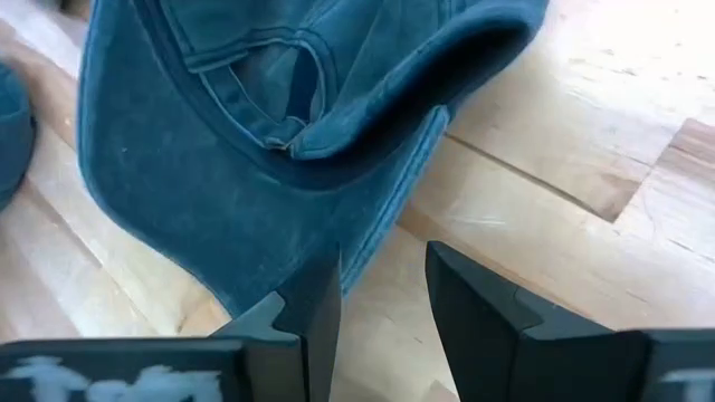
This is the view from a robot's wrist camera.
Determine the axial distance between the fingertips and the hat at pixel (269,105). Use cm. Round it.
9 cm
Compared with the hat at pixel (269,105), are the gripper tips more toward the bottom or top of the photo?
bottom
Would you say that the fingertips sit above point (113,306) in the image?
yes
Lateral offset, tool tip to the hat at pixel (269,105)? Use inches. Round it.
2 in left
